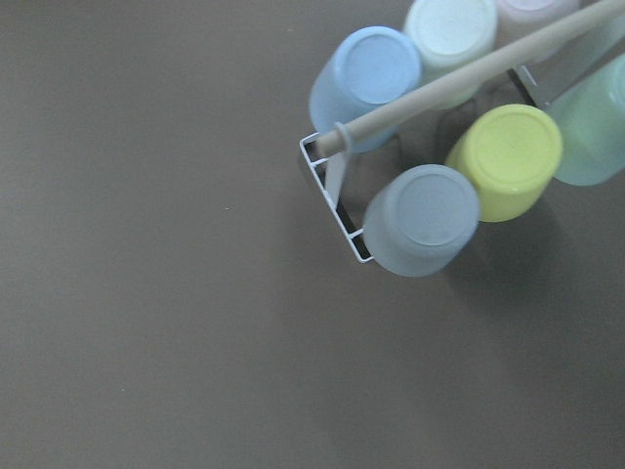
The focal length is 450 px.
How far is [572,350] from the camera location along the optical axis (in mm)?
405

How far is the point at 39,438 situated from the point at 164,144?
0.290 m

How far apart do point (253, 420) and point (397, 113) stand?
29.0cm

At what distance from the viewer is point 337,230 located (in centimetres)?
42.5

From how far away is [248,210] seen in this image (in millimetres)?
430

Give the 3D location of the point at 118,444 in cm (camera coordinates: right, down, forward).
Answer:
(-17.2, 18.3, 40.1)

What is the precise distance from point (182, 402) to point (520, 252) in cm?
33.6

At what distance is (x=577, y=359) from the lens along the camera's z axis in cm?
40.3

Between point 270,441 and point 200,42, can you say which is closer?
point 270,441

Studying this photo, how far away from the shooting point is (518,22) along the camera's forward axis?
0.296 m

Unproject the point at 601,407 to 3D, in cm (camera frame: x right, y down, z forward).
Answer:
(25.3, 15.0, 39.7)

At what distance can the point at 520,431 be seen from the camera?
1.297ft

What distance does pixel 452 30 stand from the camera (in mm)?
286

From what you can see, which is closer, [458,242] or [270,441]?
[458,242]

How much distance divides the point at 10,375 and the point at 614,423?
0.541m

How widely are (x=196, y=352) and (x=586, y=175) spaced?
0.357 m

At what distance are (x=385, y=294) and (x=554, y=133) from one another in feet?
0.636

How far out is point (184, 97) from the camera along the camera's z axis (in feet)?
1.469

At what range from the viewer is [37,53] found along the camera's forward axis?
458mm

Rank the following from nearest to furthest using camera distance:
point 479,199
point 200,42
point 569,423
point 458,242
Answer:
point 458,242 < point 479,199 < point 569,423 < point 200,42

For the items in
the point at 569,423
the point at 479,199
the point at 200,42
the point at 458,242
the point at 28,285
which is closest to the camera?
the point at 458,242

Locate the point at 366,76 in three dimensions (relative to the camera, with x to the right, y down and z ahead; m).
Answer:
(0.034, -0.101, 0.286)

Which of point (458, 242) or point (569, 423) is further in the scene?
point (569, 423)
